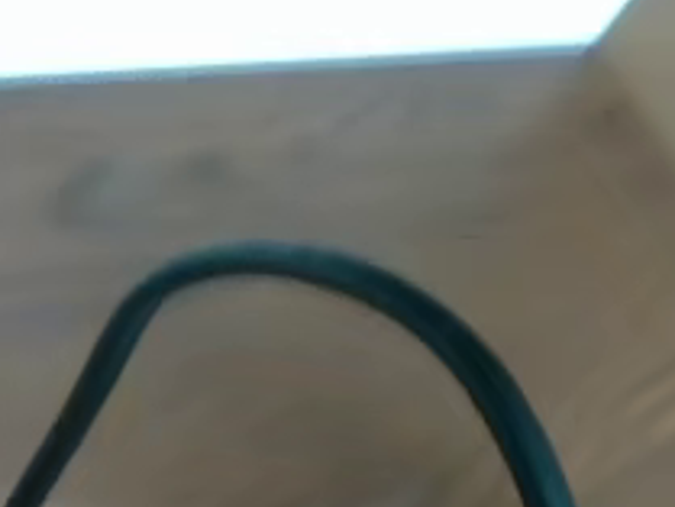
**Find out if point (259,72) is farther than 20 inches from the camera
True or false?**
true

**What's the depth to point (453,185)?**
29.1 inches

**Depth to point (621,137), please.**
35.0 inches

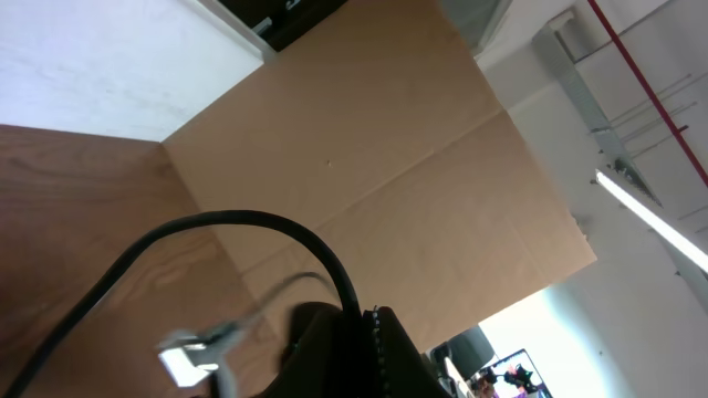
**Find out if point (664,339) is farther than 100 inches from the camera
True or false?**
true

**What's the depth to point (601,87)?**
111.0 inches

**Depth to point (279,354), please.**
35.5 inches

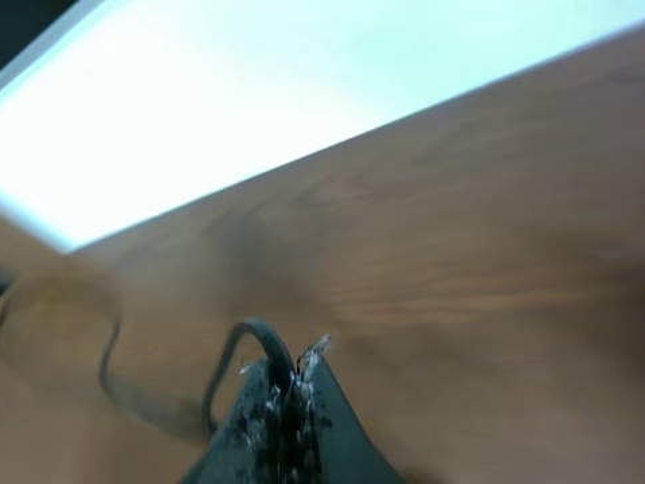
**Find out if point (351,308) is farther than 8 inches from the camera
True or false?**
true

**What's the depth to point (583,131)?**
19.8 inches

**Depth to point (350,288), please.**
21.2 inches

